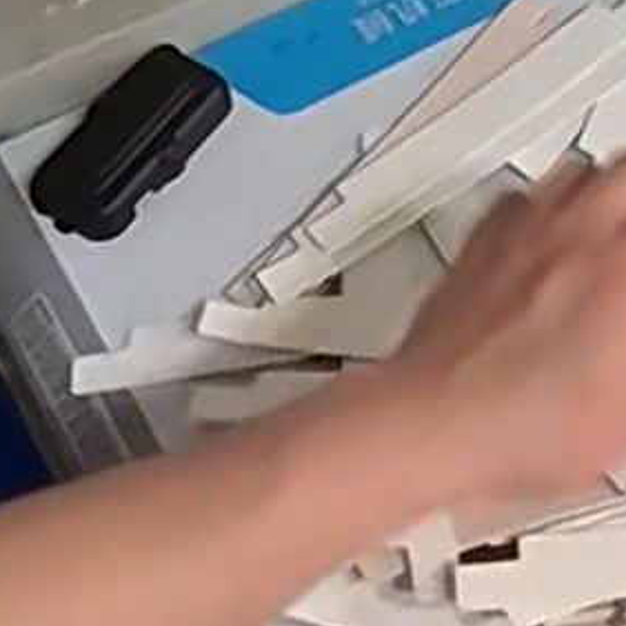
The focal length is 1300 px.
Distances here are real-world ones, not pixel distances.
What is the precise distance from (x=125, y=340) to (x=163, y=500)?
0.20m

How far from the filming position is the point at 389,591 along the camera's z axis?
511 millimetres

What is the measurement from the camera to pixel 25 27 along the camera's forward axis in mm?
641

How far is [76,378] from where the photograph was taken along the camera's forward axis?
58.6 cm

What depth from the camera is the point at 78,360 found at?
59.1 cm

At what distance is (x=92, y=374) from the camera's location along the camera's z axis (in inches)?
23.15

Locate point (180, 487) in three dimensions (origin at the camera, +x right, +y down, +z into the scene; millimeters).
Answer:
(-40, 53, 406)

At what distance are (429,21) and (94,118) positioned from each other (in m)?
0.18

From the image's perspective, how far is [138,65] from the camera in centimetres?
65.2

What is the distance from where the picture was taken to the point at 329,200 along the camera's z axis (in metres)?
0.61

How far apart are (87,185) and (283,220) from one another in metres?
0.09

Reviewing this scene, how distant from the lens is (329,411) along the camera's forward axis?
1.393 ft

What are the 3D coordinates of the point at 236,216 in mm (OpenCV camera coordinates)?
(-36, -46, 622)

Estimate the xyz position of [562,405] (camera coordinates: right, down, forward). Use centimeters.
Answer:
(8.2, 3.0, 42.8)

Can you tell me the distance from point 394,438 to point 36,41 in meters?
0.32

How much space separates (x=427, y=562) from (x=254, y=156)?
0.23 metres

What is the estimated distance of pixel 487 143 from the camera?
62.5 centimetres

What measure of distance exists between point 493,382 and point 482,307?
0.095ft
